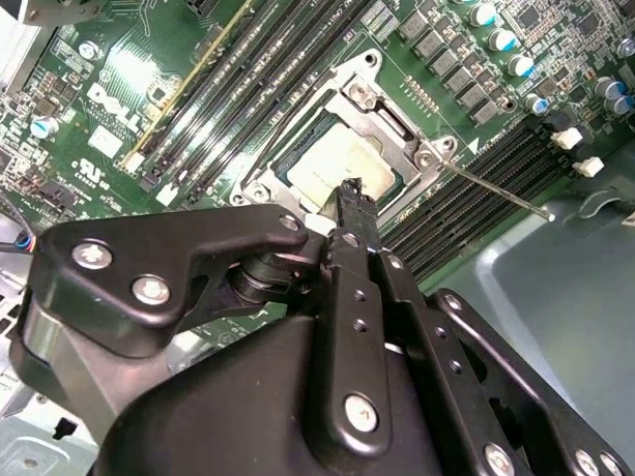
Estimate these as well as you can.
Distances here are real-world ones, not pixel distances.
(1) What's the spatial distance between the point at <313, 436> and the point at <17, 130>?
Solution: 214 millimetres
(2) what is distance of the point at <261, 324> to the camera
Solution: 259 millimetres
(3) What's the camera's distance to the point at <313, 436>?
Solution: 63 millimetres
(4) What's the camera depth reading for the point at <17, 130>?
Solution: 197 millimetres
(5) What distance separates the point at <284, 244> from the camera?
Solution: 108 millimetres
(6) Could you tell me how far apart the point at <411, 174> and the point at <605, 21> really are?
Solution: 102 millimetres
(7) How far is the point at <131, 271> from where the picture was taken?
Solution: 73 millimetres
(8) Estimate depth: the point at <411, 174>.
Solution: 201 millimetres
